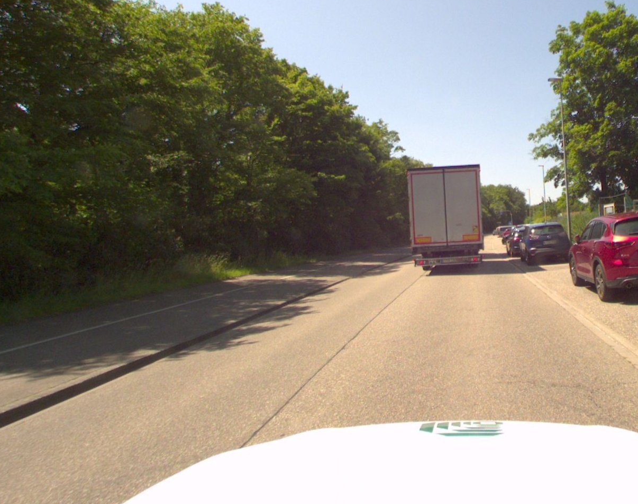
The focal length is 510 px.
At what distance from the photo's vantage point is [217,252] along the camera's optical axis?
970 inches

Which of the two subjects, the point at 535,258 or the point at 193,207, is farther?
the point at 193,207

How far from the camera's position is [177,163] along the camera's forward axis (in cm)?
2804

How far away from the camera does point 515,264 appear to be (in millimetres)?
19651

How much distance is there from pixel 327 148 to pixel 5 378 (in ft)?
88.9

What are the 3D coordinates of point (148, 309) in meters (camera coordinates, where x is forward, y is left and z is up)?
(13.61, 3.76, -1.30)

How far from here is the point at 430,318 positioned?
8.66m

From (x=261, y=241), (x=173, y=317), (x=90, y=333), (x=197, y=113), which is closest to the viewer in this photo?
(x=90, y=333)

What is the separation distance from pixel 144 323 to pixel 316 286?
681 centimetres

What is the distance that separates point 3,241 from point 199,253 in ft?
38.2

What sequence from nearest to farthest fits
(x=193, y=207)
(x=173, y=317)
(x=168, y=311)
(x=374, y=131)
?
(x=173, y=317), (x=168, y=311), (x=193, y=207), (x=374, y=131)

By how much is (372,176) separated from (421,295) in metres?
32.3

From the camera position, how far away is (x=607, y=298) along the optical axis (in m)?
8.70

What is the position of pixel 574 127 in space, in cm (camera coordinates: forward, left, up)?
(2869, -1567, 757)

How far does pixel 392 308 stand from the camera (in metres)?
10.3

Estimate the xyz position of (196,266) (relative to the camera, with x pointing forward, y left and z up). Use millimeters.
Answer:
(22030, 4435, -504)

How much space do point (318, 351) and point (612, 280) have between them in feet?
17.5

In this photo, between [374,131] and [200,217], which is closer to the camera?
[200,217]

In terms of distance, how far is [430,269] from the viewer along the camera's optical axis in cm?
1962

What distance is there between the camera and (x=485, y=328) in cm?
748

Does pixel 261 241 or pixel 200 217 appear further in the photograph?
pixel 261 241

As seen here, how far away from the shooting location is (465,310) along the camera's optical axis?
9.30 meters

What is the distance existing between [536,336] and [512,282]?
717 cm
